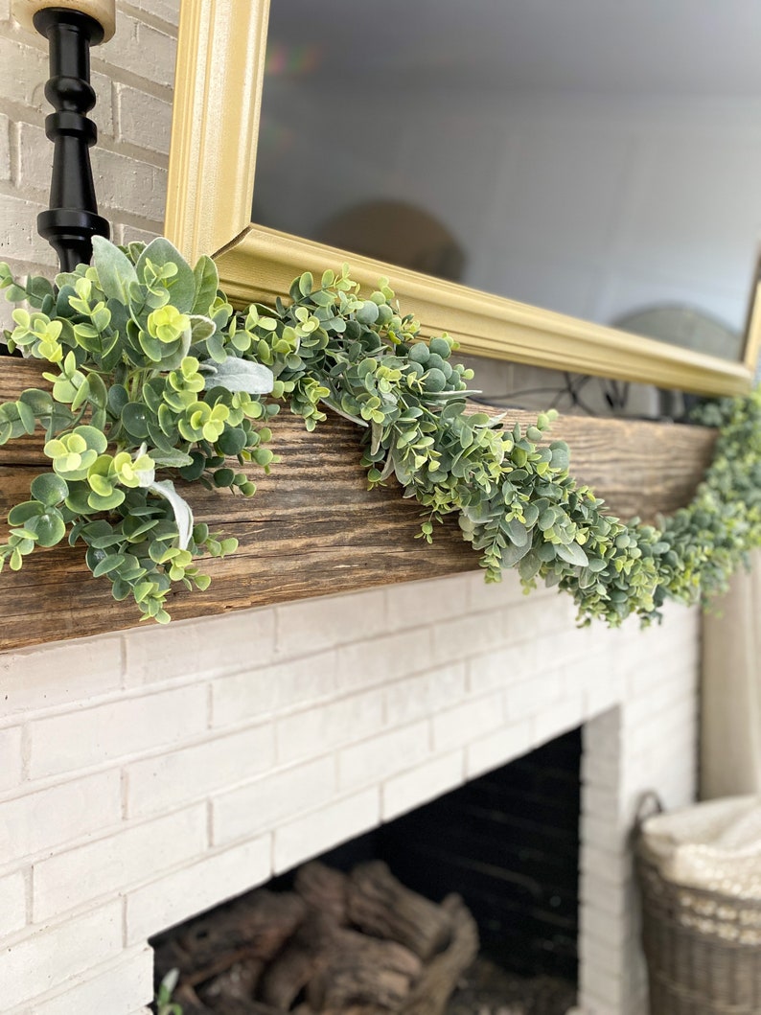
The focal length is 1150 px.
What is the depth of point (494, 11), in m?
1.22
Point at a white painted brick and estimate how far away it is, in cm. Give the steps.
Position in the image: (117, 729)
Endpoints: (32, 752), (206, 705)
Size in pixels = √((206 − 32)² + (752 − 705)²) = 180 px
Real size ≈ 17.9 cm
Distance from the camera = focal length × real size ÷ size in pixels = 1150 × 17.9 ÷ 180 = 114.4 cm
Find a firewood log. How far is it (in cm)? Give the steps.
Position in the image: (396, 911)
Endpoints: (349, 879), (446, 945)
Size in pixels = √((446 − 349)² + (945 − 879)²) = 117 px
Real size ≈ 18.7 cm
Distance from the camera = focal length × real size ÷ size in pixels = 1150 × 18.7 ÷ 117 = 183.8 cm
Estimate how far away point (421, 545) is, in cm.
112.1
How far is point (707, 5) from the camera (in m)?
1.47
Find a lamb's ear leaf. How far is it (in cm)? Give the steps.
Position in the image: (240, 377)
Endpoints: (201, 365), (274, 380)
Size in pixels = √((274 − 201)² + (380 − 365)²) = 75 px
Real size ≈ 5.7 cm
Distance from the camera = focal length × real size ÷ size in pixels = 1150 × 5.7 ÷ 75 = 87.4 cm
